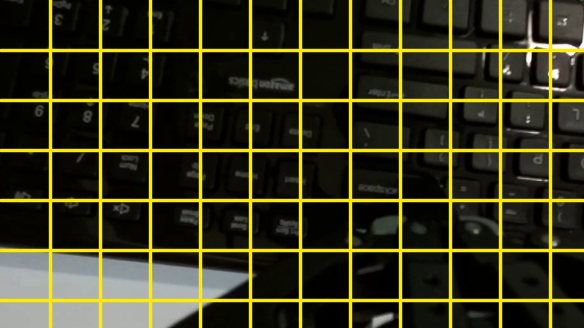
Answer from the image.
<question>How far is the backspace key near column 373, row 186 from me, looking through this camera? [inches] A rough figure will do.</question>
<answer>approximately 7 inches</answer>
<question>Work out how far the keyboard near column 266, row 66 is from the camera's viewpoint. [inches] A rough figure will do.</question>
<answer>approximately 7 inches</answer>
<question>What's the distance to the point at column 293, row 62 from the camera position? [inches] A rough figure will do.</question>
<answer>approximately 7 inches</answer>
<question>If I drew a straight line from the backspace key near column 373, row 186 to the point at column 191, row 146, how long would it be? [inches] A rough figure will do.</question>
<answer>approximately 3 inches</answer>
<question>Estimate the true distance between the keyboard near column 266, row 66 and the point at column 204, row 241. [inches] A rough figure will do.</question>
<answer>approximately 3 inches</answer>
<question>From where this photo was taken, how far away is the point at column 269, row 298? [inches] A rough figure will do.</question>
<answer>approximately 4 inches</answer>
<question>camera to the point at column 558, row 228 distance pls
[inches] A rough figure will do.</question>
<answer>approximately 7 inches</answer>
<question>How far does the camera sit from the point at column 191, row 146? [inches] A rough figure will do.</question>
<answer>approximately 7 inches</answer>
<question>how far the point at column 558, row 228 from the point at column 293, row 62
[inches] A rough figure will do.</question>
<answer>approximately 5 inches</answer>
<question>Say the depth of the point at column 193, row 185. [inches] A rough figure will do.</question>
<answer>approximately 7 inches</answer>
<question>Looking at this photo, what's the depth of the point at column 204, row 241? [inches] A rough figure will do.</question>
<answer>approximately 7 inches</answer>
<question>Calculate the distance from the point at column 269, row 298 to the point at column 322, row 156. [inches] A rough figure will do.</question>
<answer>approximately 4 inches</answer>
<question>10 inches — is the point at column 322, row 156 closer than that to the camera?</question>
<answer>yes</answer>
